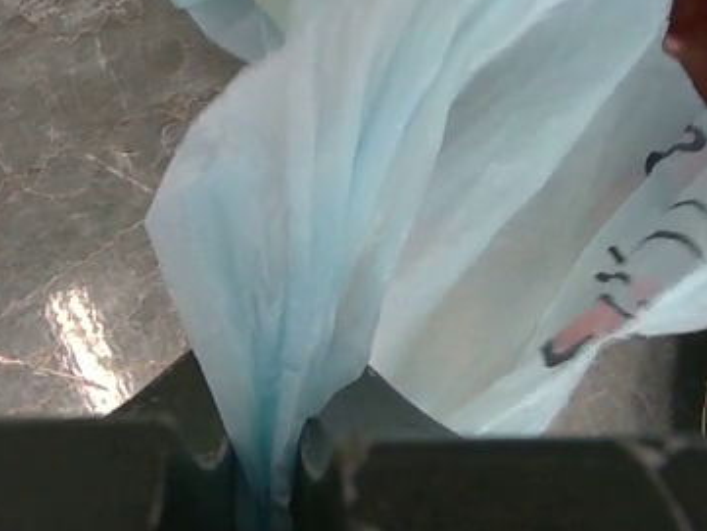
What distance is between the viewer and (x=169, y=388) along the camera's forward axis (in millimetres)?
91

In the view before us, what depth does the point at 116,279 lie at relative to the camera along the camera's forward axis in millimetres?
295

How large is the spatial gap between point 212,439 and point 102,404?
0.795 feet

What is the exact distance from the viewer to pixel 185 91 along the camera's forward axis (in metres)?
0.291

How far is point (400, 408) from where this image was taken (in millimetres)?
89

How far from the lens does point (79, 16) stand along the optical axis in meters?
0.280

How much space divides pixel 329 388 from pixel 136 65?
0.229 meters

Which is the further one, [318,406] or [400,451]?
[318,406]

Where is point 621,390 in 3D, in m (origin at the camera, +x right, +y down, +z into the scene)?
(0.112, 0.052, 0.339)

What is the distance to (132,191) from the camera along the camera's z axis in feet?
0.958

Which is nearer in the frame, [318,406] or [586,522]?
[586,522]

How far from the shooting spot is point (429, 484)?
1.38 inches

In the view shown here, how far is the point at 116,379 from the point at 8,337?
1.75 inches

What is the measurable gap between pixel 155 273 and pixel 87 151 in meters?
0.054

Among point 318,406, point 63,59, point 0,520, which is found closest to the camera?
point 0,520

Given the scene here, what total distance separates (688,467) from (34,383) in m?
0.294

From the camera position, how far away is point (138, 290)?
297 millimetres

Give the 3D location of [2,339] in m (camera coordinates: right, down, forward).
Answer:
(-0.136, 0.029, 0.289)

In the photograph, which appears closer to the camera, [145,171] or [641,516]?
[641,516]

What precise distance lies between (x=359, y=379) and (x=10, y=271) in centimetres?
23.1

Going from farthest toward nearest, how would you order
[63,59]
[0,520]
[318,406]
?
[63,59], [318,406], [0,520]

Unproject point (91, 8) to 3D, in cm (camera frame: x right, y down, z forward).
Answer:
(-10.1, -9.9, 28.1)

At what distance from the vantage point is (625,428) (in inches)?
13.45
